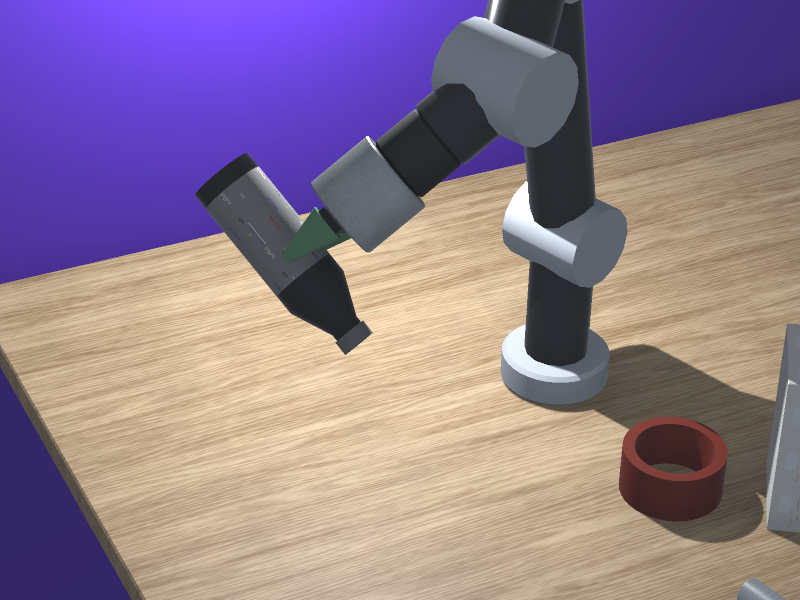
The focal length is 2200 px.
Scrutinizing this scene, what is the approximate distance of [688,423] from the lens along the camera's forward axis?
6.895 ft

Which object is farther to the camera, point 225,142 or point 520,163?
point 520,163

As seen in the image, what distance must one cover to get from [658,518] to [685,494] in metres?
0.04

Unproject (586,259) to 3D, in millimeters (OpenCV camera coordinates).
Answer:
(179, -39, 2110)

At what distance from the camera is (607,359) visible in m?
2.21

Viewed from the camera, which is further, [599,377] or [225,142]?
[225,142]

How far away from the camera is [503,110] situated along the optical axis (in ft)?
5.84

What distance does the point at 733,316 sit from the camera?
2.34m

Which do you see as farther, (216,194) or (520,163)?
(520,163)

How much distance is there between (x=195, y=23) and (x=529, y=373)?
511 mm

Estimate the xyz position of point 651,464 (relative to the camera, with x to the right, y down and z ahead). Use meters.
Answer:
(0.243, 0.159, 2.124)

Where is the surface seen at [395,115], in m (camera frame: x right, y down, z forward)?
(-0.005, -0.208, 2.478)

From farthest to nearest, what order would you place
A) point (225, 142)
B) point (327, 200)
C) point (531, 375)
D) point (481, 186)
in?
1. point (481, 186)
2. point (225, 142)
3. point (531, 375)
4. point (327, 200)

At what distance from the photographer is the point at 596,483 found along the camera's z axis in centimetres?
209.9

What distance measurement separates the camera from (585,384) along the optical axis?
86.28 inches

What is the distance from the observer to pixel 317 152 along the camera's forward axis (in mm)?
2457

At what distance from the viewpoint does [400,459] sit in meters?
2.12

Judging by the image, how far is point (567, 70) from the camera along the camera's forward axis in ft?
5.93

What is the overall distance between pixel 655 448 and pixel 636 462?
0.07 m

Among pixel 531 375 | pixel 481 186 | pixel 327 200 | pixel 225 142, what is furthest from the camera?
pixel 481 186

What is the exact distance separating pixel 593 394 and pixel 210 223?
50.1 centimetres

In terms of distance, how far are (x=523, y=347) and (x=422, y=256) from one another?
0.24 metres

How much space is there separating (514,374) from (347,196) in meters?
0.46
